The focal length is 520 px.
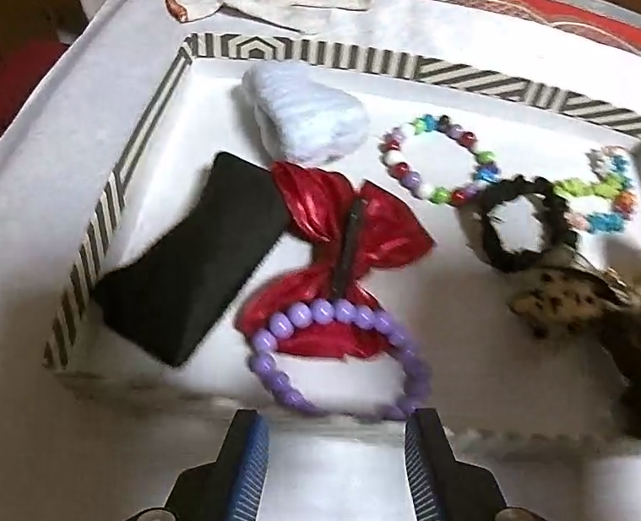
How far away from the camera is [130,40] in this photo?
0.362 metres

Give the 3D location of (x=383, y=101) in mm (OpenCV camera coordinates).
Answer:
(41, -104, 327)

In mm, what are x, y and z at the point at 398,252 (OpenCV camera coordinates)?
(38, -4, 252)

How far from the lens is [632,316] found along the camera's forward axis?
0.753 ft

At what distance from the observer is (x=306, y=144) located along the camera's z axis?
0.253m

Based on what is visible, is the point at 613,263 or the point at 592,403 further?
the point at 613,263

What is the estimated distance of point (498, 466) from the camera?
0.667 feet

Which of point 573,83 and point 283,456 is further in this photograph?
point 573,83

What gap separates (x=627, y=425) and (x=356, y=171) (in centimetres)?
19.9

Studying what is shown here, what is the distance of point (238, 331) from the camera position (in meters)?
0.231

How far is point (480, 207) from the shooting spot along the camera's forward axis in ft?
0.874

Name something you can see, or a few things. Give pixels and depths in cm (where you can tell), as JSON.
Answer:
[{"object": "black scrunchie", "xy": [524, 223], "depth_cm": 28.1}, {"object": "leopard bow", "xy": [625, 297], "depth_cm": 23.5}, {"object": "striped-rim tray", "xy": [134, 163], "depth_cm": 25.3}, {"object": "red bow", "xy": [330, 240], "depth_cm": 24.5}, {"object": "white puff", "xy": [303, 111], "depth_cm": 25.3}, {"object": "bright bead string", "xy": [608, 196]}]

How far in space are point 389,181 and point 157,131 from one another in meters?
0.135

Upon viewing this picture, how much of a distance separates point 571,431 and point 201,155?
245mm

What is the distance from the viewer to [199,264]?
0.217 m

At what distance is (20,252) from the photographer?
0.818 ft

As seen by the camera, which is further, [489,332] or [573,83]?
[573,83]

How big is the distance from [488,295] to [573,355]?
0.054 m
